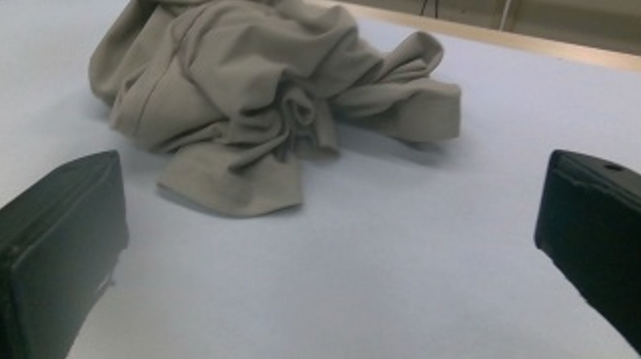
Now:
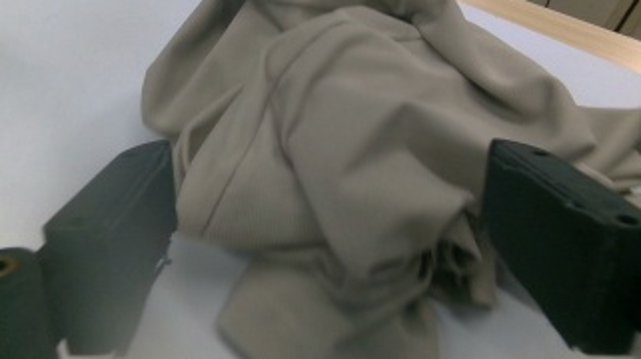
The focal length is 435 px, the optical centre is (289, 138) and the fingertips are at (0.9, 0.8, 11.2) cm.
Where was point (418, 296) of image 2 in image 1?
[283, 142]
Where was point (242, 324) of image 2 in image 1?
[172, 178]
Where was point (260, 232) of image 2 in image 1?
[176, 117]
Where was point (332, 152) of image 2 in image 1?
[213, 58]
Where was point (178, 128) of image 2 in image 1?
[117, 86]
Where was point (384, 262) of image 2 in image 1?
[248, 106]
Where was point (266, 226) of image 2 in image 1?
[179, 113]
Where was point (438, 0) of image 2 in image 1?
out of view
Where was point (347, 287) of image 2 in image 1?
[231, 130]
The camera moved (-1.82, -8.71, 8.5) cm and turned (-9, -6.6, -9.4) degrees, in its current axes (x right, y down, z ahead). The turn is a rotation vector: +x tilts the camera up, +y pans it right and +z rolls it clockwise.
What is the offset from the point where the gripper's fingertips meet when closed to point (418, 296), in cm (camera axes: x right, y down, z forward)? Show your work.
Match in image 1: (283, 142)
Lens distortion: small
Corrected for the turn = (283, 142) rotated by (9, 6.6, 9.4) degrees = (338, 76)
Shift in y = 76 - 296 = -220 px
Pixels from centre = 76 - 138 = -62 px
Depth = (focal length * move down - pixels from centre * move ahead) / shift = (435 * (-8.71) - (-62) * 8.5) / (-220) = (-3788.85 - (-527)) / (-220) = -3261.85 / (-220) = 14.8 cm
Right of the camera = (x - centre x) * depth / focal length = (418 - 289) * 14.8 / 435 = 4.4 cm
Down from the camera = (y - centre y) * depth / focal length = (296 - 138) * 14.8 / 435 = 5.4 cm
From the fingertips = (right, down, depth) - fingertips = (4.4, 5.4, 14.8) - (0.9, 0.8, 11.2) = (3.5, 4.6, 3.6) cm
Between the fingers? no
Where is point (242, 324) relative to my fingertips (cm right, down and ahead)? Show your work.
Match in image 1: (172, 178)
Lens distortion: small
Corrected for the turn = (172, 178) rotated by (9, 6.6, 9.4) degrees = (225, 94)
Shift in y = 94 - 324 = -230 px
Pixels from centre = 94 - 138 = -44 px
Depth = (focal length * move down - pixels from centre * move ahead) / shift = (435 * (-8.71) - (-44) * 8.5) / (-230) = (-3788.85 - (-374)) / (-230) = -3414.85 / (-230) = 14.8 cm
Right of the camera = (x - centre x) * depth / focal length = (242 - 289) * 14.8 / 435 = -1.6 cm
Down from the camera = (y - centre y) * depth / focal length = (324 - 138) * 14.8 / 435 = 6.3 cm
From the fingertips = (right, down, depth) - fingertips = (-1.6, 6.3, 14.8) - (0.9, 0.8, 11.2) = (-2.5, 5.5, 3.6) cm
Between the fingers? no
